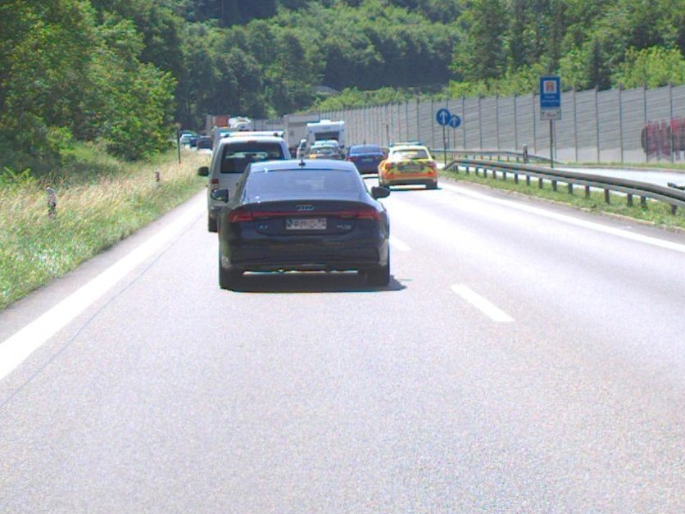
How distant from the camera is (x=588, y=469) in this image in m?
13.4

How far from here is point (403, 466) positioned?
13490 millimetres

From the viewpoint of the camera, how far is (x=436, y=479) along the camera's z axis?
512 inches

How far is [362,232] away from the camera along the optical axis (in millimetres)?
29555

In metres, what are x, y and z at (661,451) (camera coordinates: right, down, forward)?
(1.62, 0.98, 14.32)

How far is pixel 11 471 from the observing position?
1322cm

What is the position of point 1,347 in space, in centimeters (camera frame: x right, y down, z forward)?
(-259, 68, 2122)

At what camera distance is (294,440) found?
1476 centimetres

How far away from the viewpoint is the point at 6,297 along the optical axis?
26135mm

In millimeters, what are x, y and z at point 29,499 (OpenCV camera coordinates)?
(-1364, 1051, 12237)

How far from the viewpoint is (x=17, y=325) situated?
79.8 feet

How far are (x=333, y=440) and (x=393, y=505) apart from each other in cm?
257

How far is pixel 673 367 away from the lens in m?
19.9
